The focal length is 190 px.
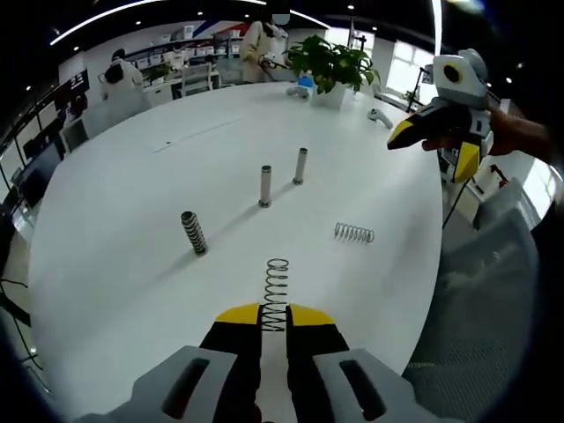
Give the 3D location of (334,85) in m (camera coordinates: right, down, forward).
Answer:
(0.229, -0.537, 0.578)

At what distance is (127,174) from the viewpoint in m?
0.29

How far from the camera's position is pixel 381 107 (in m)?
1.02

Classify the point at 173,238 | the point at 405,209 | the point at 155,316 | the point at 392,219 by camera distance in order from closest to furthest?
the point at 155,316, the point at 173,238, the point at 392,219, the point at 405,209

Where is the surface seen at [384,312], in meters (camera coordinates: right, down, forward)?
(0.117, 0.102, 0.160)

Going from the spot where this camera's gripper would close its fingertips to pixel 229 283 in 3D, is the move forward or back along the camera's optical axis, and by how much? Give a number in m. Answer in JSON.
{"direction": "forward", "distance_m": 0.061}

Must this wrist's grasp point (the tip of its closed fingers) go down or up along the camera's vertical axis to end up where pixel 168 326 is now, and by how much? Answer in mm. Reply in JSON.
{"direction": "down", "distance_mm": 46}

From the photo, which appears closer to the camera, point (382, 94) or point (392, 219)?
point (392, 219)

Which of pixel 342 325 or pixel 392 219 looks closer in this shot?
pixel 342 325

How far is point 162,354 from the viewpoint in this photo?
0.382 feet

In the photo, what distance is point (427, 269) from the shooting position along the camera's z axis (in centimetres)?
19.6

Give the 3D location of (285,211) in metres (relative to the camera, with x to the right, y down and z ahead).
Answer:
(0.012, -0.010, 0.247)

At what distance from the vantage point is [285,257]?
20.1 centimetres

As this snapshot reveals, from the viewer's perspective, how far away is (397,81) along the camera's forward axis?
3.12 m

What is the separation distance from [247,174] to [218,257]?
15.3 centimetres

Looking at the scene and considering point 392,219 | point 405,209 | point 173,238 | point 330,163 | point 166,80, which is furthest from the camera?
point 166,80

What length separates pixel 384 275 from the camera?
0.19 meters

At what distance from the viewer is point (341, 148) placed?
0.40 m

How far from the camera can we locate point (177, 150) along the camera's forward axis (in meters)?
0.35

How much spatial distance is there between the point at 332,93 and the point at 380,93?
283.2 centimetres

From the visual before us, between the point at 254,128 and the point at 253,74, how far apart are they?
1187mm

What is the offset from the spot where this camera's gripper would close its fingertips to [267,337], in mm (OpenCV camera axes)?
(-12, 48, 29)

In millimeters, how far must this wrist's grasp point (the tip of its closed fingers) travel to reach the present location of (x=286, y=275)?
72

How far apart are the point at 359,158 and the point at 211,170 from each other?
31.2 cm

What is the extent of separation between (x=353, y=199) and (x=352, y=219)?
4.6 centimetres

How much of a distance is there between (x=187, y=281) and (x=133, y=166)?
1.034ft

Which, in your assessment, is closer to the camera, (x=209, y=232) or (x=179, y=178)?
(x=209, y=232)
